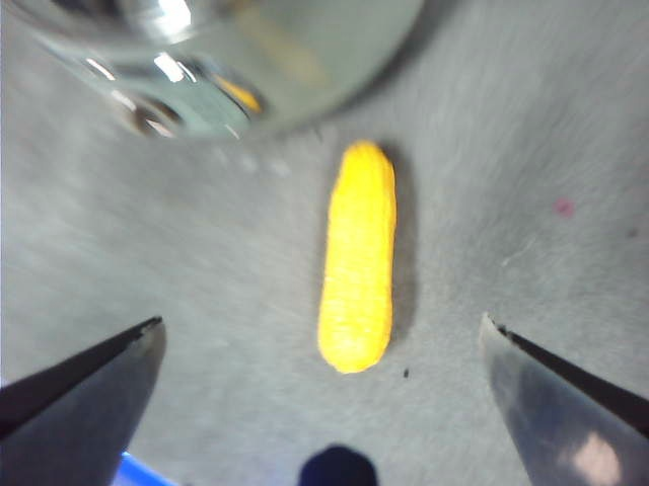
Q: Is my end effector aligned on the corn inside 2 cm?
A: no
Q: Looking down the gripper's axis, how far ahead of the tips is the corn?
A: around 12.6 cm
